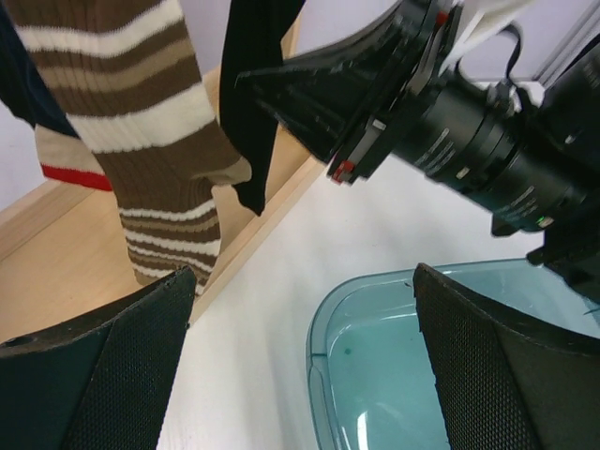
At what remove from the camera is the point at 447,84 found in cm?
18.8

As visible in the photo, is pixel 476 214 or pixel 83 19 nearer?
pixel 83 19

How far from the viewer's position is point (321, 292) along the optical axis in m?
0.476

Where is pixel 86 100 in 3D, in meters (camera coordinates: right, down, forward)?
(-0.101, -0.058, 0.168)

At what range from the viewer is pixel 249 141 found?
0.266 metres

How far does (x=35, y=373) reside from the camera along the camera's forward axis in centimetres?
6.2

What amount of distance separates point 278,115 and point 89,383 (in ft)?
0.633

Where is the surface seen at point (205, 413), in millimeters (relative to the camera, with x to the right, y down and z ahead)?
(-104, 195, 379)

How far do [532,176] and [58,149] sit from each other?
1.116ft

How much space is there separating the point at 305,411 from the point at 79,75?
0.372 m

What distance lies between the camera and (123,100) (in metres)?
0.168

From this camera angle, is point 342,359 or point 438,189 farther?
point 438,189

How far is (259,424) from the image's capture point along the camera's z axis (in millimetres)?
383

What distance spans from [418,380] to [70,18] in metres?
0.456

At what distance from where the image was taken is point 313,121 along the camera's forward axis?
0.224 m

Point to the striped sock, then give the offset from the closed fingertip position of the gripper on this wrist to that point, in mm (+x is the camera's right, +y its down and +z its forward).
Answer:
[141, 122], offset (-79, -70, 30)

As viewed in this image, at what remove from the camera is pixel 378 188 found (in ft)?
1.923

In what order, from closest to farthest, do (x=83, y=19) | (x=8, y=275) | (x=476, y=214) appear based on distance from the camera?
(x=83, y=19) < (x=8, y=275) < (x=476, y=214)
